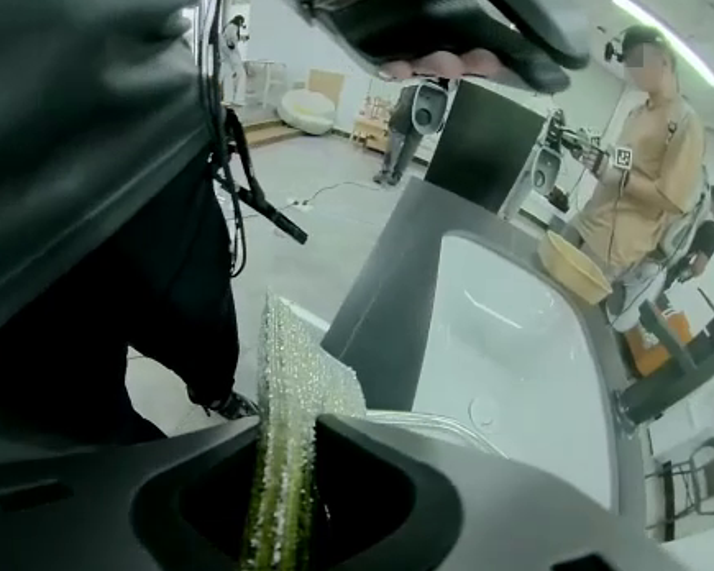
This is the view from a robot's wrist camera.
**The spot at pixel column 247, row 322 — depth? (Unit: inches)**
~49.0 in

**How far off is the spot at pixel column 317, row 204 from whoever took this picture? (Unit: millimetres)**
~2222 mm

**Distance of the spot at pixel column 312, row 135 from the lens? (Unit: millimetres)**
~3592 mm

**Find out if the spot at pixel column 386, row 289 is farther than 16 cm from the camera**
Yep

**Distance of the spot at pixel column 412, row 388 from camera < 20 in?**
Yep

